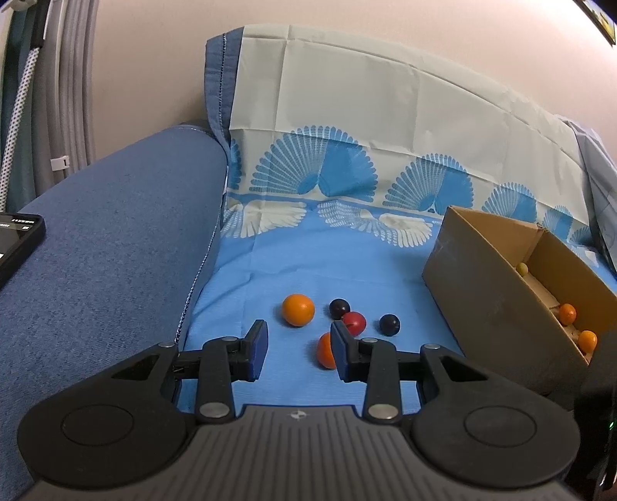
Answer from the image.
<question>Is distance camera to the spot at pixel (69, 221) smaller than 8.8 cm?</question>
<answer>No</answer>
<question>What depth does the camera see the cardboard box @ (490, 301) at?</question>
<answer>Roughly 29 cm</answer>
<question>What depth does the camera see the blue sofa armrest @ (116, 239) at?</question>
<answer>Roughly 18 cm</answer>
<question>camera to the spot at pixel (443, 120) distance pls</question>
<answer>Roughly 58 cm</answer>
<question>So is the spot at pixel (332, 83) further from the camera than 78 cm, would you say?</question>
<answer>No</answer>
